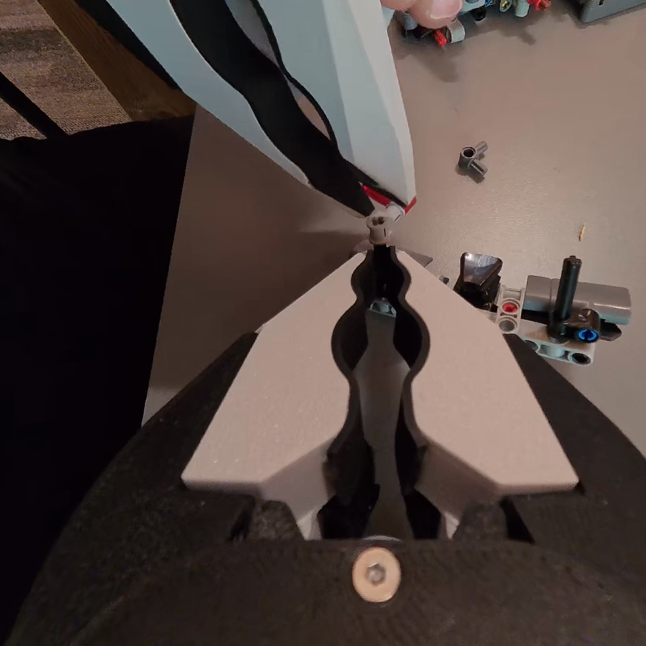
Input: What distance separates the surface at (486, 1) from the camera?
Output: The depth of the surface at (486, 1) is 7.9 in.
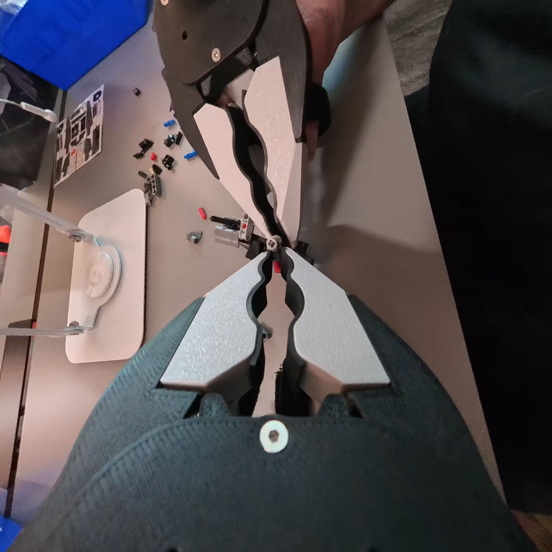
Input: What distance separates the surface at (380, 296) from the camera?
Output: The depth of the surface at (380, 296) is 6.7 in.
